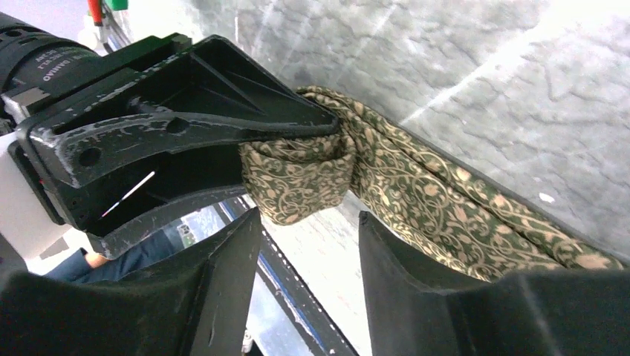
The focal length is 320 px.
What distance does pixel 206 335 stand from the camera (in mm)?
79

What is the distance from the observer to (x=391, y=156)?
0.490ft

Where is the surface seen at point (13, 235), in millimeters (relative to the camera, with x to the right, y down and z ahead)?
(-127, 24, 132)

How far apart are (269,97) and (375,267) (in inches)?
3.93

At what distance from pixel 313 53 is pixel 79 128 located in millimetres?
115

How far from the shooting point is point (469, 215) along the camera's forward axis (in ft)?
0.419

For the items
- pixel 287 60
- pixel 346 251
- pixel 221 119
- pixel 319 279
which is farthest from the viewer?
pixel 319 279

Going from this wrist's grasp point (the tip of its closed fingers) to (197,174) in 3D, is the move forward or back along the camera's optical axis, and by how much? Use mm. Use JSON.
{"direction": "forward", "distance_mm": 26}

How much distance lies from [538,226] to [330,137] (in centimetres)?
9.2

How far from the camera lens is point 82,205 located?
0.452 ft

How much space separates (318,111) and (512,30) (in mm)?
86

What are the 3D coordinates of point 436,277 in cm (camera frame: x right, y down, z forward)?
(2.6, 2.2, 7.1)

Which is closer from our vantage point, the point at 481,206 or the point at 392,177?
the point at 481,206

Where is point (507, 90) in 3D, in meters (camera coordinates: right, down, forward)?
(0.061, -0.028, 0.106)

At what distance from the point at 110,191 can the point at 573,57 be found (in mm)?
184

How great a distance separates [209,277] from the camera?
0.266 ft

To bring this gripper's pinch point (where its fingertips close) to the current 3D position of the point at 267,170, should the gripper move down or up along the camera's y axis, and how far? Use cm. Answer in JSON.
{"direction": "up", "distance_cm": 2.2}

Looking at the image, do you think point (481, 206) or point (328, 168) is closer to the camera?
point (481, 206)

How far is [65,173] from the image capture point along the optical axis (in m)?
0.113

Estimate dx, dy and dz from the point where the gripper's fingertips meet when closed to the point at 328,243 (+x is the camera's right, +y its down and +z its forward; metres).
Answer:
(0.011, 0.035, 0.106)

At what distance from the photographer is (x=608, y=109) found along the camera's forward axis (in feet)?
0.286

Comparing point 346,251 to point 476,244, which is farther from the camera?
point 346,251

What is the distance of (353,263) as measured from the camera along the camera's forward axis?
0.778 ft

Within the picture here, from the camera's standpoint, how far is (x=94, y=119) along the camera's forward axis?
0.118 metres

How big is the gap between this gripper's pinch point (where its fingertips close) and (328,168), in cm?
2.4

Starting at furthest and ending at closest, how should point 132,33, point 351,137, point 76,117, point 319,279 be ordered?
point 132,33
point 319,279
point 351,137
point 76,117

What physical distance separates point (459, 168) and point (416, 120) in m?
0.028
